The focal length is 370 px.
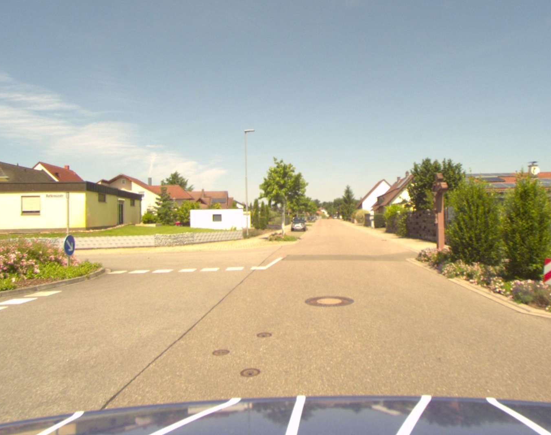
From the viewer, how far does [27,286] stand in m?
9.61

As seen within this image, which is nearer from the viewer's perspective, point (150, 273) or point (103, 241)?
point (150, 273)

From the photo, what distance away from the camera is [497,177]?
34.4 metres

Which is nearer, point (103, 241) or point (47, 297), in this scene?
point (47, 297)

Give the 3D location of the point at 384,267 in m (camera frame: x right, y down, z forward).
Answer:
(3.60, 1.62, 11.81)

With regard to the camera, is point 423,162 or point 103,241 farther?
point 423,162

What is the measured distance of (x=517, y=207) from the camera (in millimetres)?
6963

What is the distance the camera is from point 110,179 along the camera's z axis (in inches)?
2659

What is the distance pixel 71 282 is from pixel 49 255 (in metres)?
2.01

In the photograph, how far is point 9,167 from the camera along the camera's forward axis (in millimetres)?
44235

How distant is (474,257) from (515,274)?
196 cm

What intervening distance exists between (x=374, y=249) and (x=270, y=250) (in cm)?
533

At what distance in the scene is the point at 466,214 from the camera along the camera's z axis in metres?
9.14

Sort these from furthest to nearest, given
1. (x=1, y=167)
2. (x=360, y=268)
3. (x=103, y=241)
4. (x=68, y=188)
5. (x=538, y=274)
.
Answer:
(x=1, y=167) → (x=68, y=188) → (x=103, y=241) → (x=360, y=268) → (x=538, y=274)

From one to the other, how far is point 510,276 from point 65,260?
38.1 ft

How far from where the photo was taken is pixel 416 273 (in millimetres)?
10594

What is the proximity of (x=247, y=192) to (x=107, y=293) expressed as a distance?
63.3 feet

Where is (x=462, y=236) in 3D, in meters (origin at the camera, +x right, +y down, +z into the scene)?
(4.85, 0.49, 9.19)

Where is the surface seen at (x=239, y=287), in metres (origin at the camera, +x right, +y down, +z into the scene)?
(-0.81, 1.68, 8.98)

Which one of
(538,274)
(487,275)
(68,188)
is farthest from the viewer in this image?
(68,188)

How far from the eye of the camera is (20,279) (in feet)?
32.0

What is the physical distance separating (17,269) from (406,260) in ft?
39.5

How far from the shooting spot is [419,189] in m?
23.7
